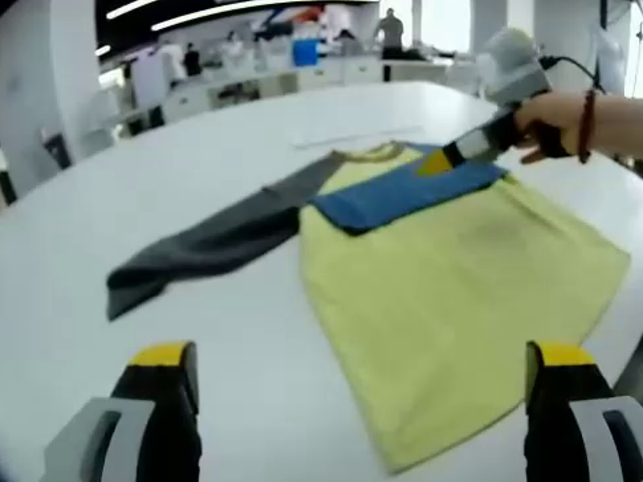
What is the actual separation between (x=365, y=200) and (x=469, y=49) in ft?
16.384

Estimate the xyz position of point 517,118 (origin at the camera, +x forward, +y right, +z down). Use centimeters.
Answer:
(21.8, 19.7, -12.6)

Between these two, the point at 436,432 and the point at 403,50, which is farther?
the point at 403,50

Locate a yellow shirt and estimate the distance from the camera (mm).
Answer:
(455,286), 233 mm

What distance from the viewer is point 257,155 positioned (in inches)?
20.71

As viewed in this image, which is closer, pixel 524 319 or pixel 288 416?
pixel 288 416

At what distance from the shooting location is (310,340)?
21.5cm

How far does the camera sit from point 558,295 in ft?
0.650

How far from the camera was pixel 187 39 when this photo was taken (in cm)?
456.8

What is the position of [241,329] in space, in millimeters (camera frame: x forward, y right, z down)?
(229, -70, 75)

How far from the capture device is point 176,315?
0.246 m

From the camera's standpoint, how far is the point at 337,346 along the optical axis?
0.208 m

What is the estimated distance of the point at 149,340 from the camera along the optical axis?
0.731ft

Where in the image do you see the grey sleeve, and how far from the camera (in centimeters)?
(210, 246), 31.1 centimeters

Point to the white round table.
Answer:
(84, 313)

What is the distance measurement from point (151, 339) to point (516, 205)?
1.501 feet

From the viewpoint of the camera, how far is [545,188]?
34.2 cm

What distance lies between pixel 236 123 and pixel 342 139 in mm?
390

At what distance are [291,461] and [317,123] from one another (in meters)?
0.661

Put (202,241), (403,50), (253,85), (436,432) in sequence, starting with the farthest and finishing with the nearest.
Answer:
1. (253,85)
2. (403,50)
3. (202,241)
4. (436,432)
